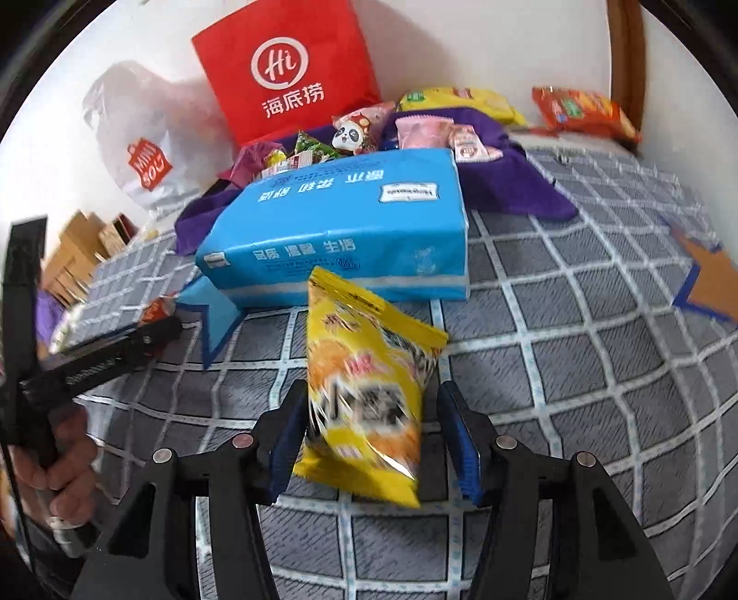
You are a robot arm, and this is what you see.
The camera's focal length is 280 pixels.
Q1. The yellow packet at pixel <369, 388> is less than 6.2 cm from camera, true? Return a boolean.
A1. false

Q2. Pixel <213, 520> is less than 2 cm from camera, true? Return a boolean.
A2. false

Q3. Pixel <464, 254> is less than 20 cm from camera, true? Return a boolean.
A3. true

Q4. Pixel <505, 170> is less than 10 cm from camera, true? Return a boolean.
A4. false

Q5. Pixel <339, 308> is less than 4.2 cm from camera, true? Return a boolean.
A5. false

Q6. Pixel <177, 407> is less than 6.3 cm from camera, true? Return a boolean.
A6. false

